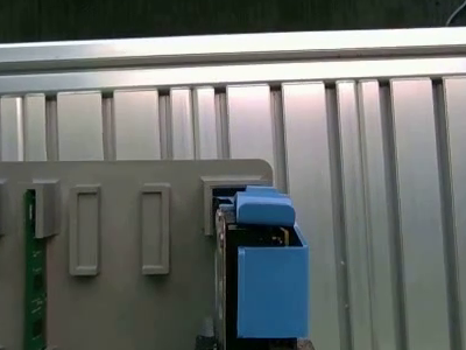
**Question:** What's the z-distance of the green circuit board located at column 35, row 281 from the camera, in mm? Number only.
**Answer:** 295

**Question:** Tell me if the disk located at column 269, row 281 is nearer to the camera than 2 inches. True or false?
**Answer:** False.

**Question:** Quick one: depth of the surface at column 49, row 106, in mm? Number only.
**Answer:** 321

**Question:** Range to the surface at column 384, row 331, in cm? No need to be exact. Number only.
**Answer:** 33

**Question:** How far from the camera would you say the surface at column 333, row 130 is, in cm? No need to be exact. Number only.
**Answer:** 33

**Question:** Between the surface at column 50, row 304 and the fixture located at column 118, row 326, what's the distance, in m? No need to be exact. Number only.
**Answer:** 0.05

